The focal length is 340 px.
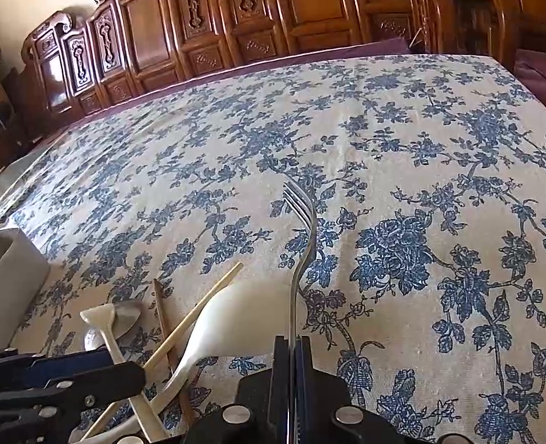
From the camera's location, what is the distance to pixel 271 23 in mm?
1089

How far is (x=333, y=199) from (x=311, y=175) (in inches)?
1.55

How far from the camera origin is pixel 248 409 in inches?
2.94

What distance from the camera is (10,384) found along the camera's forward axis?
123mm

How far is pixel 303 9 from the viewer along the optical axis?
3.388 feet

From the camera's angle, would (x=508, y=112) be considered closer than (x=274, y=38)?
Yes

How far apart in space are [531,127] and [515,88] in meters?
0.122

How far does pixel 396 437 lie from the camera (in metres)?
0.062

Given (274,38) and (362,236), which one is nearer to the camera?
(362,236)

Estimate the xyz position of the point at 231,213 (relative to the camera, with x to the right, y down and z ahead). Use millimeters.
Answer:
(-32, -7, 267)

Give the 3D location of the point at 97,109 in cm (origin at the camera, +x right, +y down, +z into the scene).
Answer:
(-88.4, -58.8, 149.1)

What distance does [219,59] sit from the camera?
47.75 inches

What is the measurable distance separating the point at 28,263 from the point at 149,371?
0.195 meters

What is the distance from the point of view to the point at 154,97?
1.207 m

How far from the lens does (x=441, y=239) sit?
0.190 metres

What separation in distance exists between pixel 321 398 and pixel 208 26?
1377 mm

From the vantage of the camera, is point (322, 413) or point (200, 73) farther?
point (200, 73)
